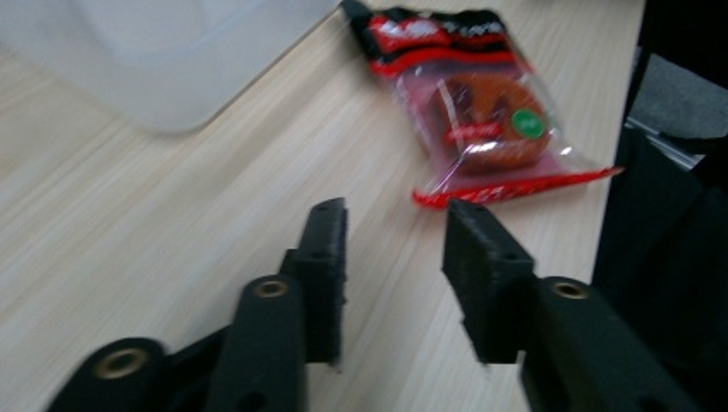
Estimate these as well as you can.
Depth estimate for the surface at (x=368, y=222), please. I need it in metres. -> 0.169
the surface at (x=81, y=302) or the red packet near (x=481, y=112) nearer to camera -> surface at (x=81, y=302)
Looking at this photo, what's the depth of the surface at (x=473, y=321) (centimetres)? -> 8.4
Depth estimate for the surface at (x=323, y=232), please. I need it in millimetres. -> 87
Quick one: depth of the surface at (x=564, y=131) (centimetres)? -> 22.0
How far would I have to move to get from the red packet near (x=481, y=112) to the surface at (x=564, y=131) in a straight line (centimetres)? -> 7.0
